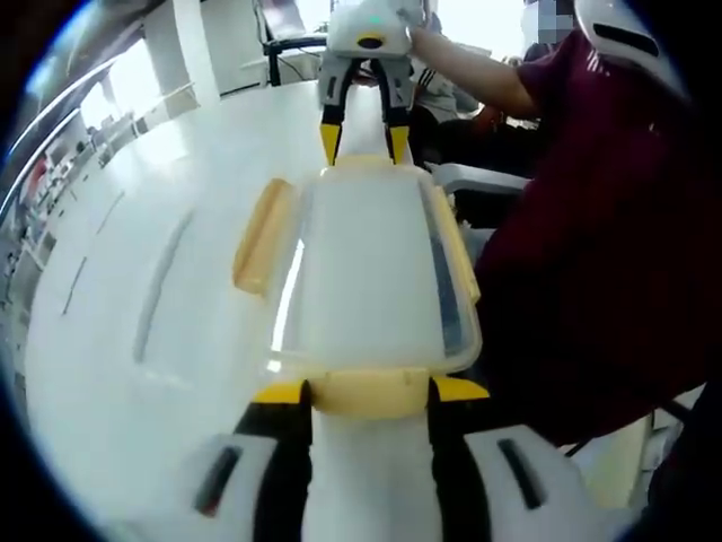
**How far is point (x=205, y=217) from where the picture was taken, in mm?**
The depth is 216 millimeters.

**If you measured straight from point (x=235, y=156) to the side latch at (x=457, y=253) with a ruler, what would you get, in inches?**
They're about 12.7 inches apart.

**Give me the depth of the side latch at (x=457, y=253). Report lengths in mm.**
I'd say 158 millimeters.

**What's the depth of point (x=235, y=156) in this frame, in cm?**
28.3 centimeters from the camera.

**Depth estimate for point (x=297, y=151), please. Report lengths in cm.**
Around 27.4 centimeters.

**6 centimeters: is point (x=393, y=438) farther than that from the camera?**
Yes.

